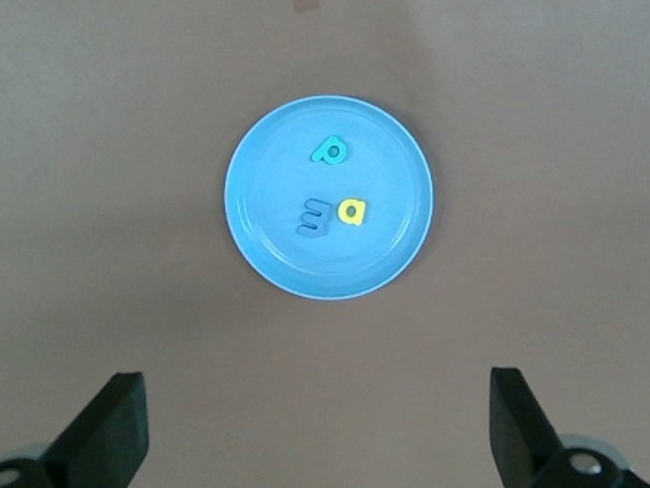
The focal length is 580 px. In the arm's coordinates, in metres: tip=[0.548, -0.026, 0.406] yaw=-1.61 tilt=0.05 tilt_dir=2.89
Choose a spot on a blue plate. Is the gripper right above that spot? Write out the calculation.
Blue plate: pixel (328, 177)
Going straight down, the gripper lands at: (351, 166)
Gap right in the picture ≈ -0.024 m
Gap up in the picture ≈ -0.011 m
Picture right, in the arm's axes = (cos(yaw), sin(yaw)) = (cos(-1.61), sin(-1.61)) = (-0.039, -0.999)
Picture up, in the arm's axes = (-sin(yaw), cos(yaw)) = (0.999, -0.039)
Move = gap right · picture right + gap up · picture up = -0.024 · (-0.039, -0.999) + (-0.011) · (0.999, -0.039) = (-0.010, 0.024) m
New position = tip + move = (0.548, -0.026) + (-0.010, 0.024) = (0.538, -0.002) m
Length of the move = √((-0.010)² + 0.024²) = 0.026 m
Lined up (within 0.02 m)? 0.026 ≥ 0.02, so no
